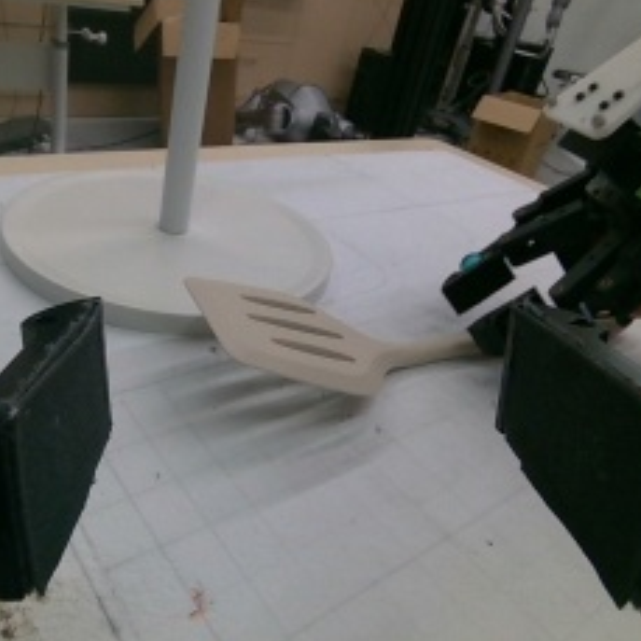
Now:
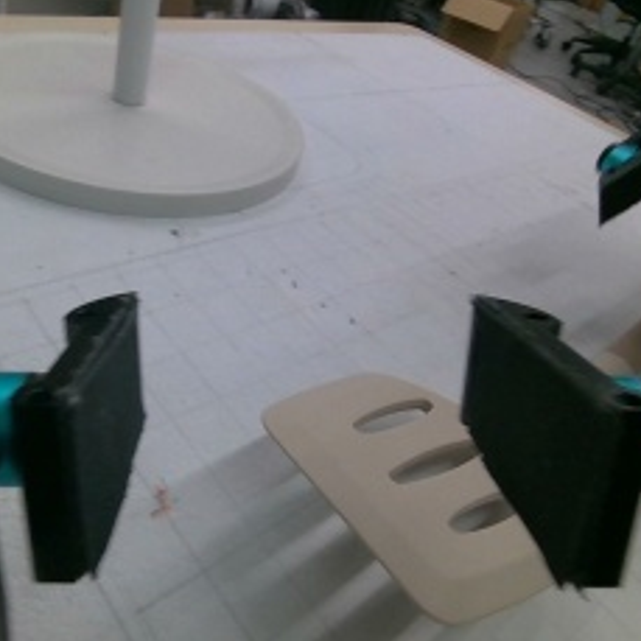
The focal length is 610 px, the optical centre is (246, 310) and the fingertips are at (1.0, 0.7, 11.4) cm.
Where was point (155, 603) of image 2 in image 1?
out of view
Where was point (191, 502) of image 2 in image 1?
[226, 604]
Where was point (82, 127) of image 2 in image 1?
[132, 255]
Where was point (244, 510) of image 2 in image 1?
[274, 613]
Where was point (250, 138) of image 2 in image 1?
[283, 259]
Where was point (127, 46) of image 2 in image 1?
[172, 179]
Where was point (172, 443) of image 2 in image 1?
[209, 548]
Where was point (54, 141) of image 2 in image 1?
[108, 270]
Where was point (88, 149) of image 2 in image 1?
[137, 276]
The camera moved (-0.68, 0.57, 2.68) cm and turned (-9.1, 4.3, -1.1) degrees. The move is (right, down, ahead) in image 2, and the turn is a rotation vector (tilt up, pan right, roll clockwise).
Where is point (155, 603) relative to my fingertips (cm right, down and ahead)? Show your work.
Same point in image 1: out of view, so can't triangulate
Depth by eye: about 15.4 cm
Right of the camera = (x - centre x) * depth / focal length = (155 - 246) * 15.4 / 610 = -2.3 cm
Down from the camera = (y - centre y) * depth / focal length = (603 - 310) * 15.4 / 610 = 7.4 cm
From the fingertips = (right, down, depth) - fingertips = (-2.3, 7.4, 15.4) - (1.0, 0.7, 11.4) = (-3.3, 6.7, 4.0) cm
Between the fingers? no
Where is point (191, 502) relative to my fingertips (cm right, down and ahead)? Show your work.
Same point in image 1: (226, 604)
Lens distortion: small
Corrected for the turn = (226, 604) rotated by (9.1, -4.3, 1.1) degrees = (178, 493)
Disparity in x = 178 - 191 = -13 px
Pixels from centre = 178 - 246 = -68 px
Depth = (focal length * move right - pixels from centre * move ahead) / disparity = (610 * (-0.68) - (-68) * 2.68) / (-13) = (-414.8 - (-182.24)) / (-13) = -232.56 / (-13) = 17.9 cm
Right of the camera = (x - centre x) * depth / focal length = (191 - 246) * 17.9 / 610 = -1.6 cm
Down from the camera = (y - centre y) * depth / focal length = (502 - 310) * 17.9 / 610 = 5.6 cm
From the fingertips = (right, down, depth) - fingertips = (-1.6, 5.6, 17.9) - (1.0, 0.7, 11.4) = (-2.6, 4.9, 6.5) cm
Between the fingers? no
